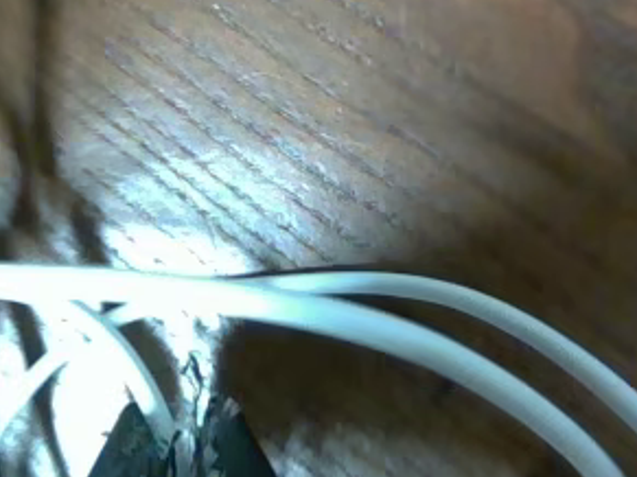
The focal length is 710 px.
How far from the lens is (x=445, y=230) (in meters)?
0.098

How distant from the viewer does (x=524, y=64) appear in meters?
0.093

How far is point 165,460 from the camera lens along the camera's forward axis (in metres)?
0.076

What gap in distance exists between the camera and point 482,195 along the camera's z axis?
97 millimetres

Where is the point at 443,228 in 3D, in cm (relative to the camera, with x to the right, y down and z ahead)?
(1.6, -0.1, 9.8)

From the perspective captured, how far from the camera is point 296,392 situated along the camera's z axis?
0.106 m

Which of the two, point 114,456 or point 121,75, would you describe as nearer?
point 114,456

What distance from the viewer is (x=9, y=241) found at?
109 millimetres

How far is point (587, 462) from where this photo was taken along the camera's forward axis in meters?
0.099

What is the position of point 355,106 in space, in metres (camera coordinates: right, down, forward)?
(0.004, -0.018, 0.097)

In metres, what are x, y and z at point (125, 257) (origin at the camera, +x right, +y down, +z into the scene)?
(-0.030, 0.003, 0.106)

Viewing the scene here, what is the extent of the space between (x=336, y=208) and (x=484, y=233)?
1.9 cm

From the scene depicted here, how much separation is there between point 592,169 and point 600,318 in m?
0.019

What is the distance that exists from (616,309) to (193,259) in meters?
0.055

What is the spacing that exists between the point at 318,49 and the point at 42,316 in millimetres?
60

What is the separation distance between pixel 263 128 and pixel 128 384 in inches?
1.69

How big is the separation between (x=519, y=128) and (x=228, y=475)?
2.17 inches

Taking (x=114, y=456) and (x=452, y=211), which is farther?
(x=452, y=211)

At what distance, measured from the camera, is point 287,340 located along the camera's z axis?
0.105 m

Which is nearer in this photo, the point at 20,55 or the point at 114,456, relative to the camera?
the point at 114,456

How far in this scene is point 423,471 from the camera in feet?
0.345
